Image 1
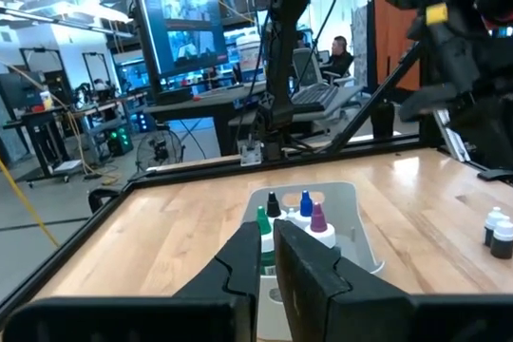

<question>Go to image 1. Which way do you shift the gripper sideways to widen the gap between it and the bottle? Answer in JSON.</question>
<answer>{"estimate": "left"}</answer>
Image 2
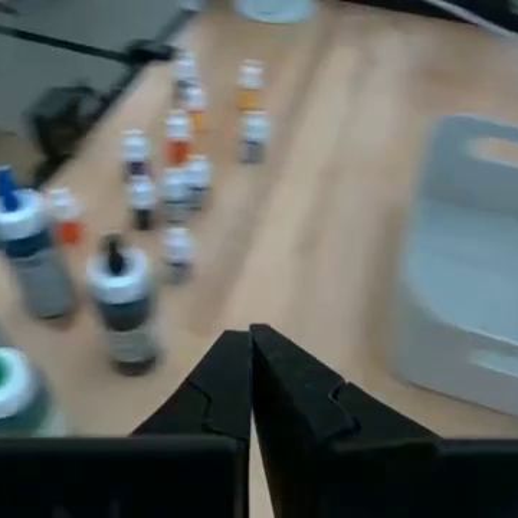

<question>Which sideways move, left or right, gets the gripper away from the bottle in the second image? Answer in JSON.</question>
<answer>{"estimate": "right"}</answer>
